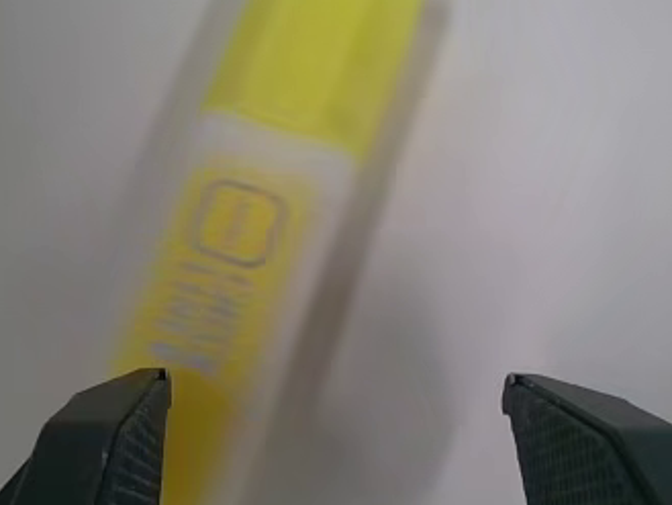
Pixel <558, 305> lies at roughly 5 inches from the camera.
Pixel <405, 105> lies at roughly 5 inches from the camera.
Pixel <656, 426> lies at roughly 3 inches from the camera.
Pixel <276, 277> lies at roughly 4 inches from the camera.
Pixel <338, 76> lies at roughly 5 inches from the camera.
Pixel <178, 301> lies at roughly 4 inches from the camera.
